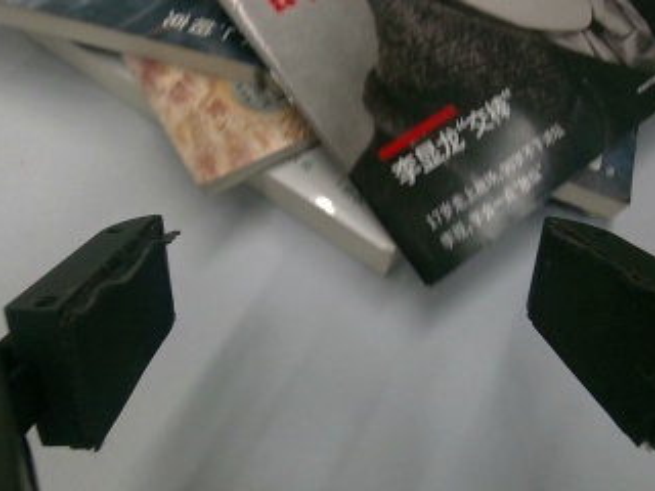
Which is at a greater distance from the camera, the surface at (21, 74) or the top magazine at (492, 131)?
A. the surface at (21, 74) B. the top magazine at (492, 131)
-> A
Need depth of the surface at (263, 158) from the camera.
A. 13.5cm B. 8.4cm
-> A
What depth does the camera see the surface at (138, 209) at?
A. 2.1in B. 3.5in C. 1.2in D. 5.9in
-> D
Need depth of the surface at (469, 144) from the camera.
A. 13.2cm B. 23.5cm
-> A
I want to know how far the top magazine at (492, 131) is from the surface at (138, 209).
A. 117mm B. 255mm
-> A
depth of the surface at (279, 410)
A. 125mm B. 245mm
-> A
